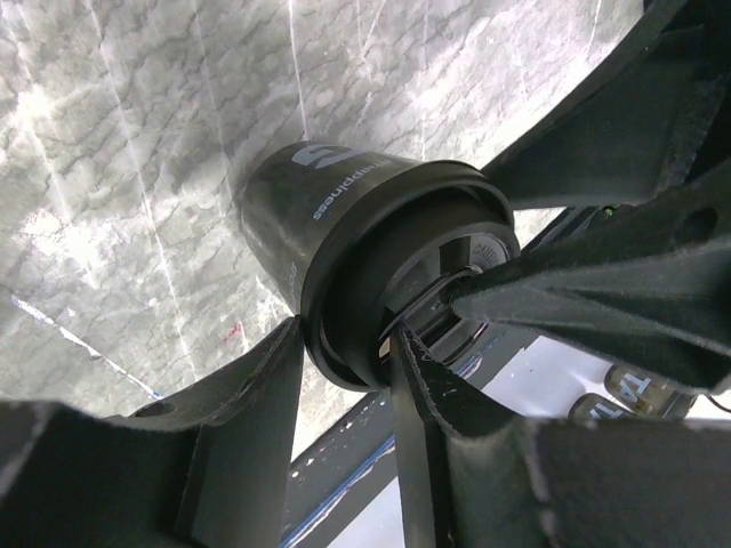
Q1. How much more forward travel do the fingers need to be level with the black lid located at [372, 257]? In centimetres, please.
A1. Approximately 0.6 centimetres

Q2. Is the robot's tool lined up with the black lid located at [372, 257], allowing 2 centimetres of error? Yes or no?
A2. No

